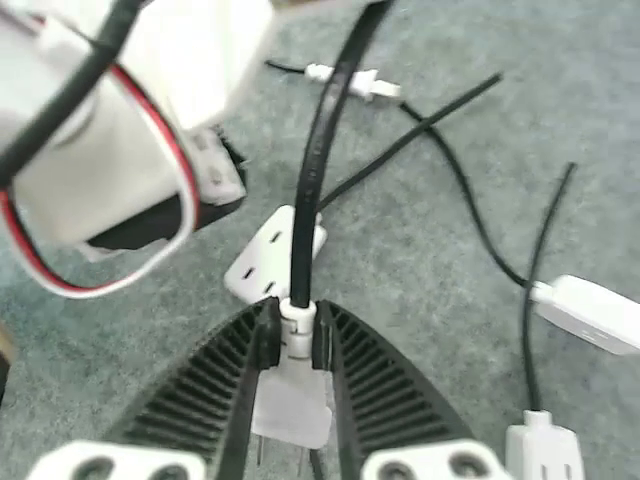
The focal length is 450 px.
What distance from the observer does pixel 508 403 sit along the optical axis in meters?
0.23

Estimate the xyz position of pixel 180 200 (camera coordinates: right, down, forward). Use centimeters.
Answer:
(-3.5, -0.9, 11.8)

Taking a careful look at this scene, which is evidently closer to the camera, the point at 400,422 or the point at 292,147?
the point at 400,422

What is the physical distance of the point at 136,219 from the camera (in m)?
0.12

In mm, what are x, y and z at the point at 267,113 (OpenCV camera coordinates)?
(-27, -70, 262)

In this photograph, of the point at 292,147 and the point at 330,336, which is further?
the point at 292,147

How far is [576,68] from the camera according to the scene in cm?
28.6

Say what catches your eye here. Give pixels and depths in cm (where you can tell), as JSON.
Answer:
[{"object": "white two-prong plug", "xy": [291, 401]}, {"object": "white outlet socket", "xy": [270, 256], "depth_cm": 22.6}]

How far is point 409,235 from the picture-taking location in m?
0.25

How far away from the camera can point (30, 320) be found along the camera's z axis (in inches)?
8.66

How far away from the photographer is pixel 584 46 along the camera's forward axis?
291mm

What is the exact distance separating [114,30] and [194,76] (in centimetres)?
1.9

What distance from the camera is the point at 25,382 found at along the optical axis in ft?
0.70

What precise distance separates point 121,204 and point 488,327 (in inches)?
7.90

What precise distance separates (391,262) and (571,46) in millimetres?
186

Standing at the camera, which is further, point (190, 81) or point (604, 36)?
point (604, 36)

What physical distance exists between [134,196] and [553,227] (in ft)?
0.77

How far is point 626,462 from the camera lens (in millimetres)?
232
